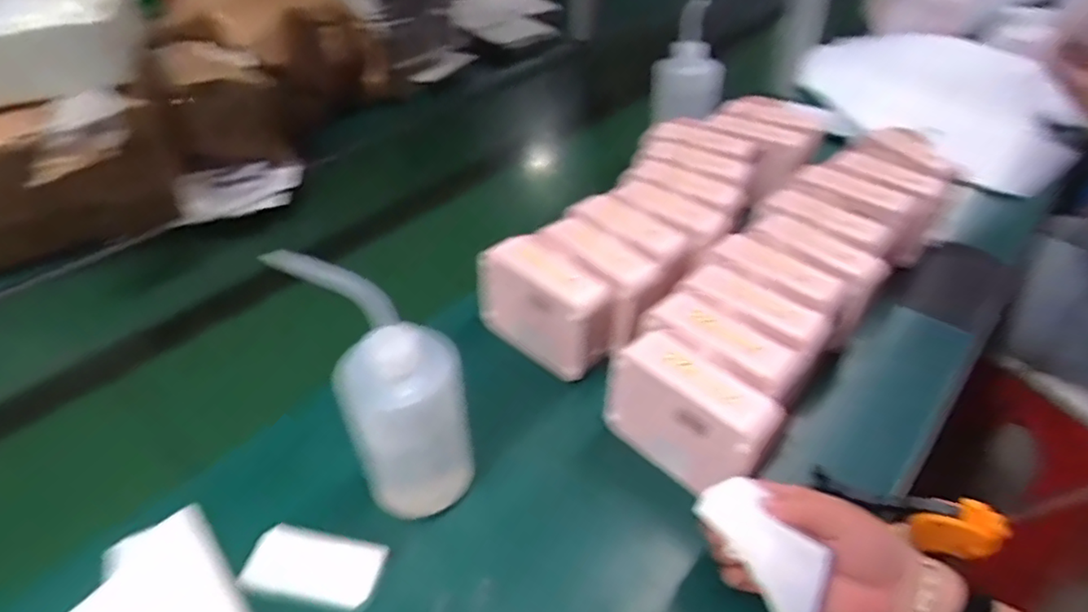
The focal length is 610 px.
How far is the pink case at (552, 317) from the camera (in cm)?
59.4
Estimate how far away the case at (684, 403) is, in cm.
49.6
